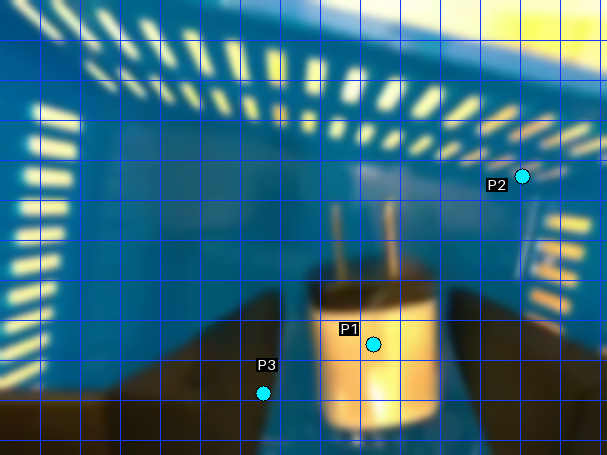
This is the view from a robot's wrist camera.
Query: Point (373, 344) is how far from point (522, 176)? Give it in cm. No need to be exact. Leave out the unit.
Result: 6
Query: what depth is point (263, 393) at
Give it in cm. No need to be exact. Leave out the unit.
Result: 9
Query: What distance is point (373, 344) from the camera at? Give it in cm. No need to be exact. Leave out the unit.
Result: 9
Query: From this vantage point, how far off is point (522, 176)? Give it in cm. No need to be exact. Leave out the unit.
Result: 10
